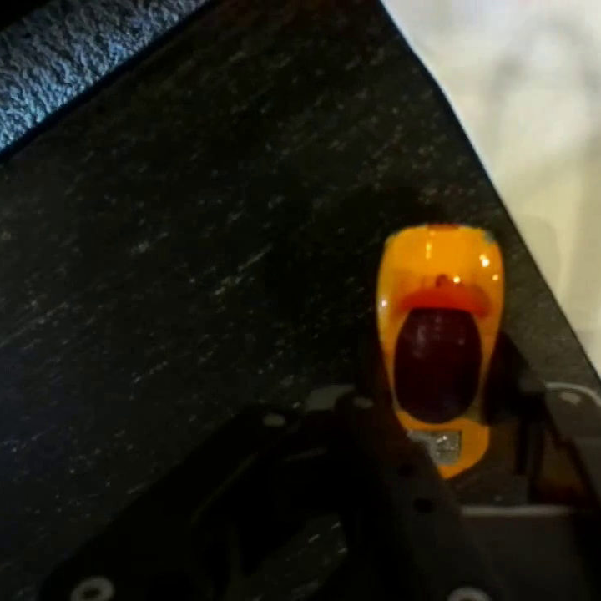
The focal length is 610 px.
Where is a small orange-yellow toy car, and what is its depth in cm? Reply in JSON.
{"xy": [441, 261], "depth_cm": 14.2}
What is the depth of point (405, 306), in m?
0.145
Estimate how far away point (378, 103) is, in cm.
15.8
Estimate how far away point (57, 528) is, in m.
0.194
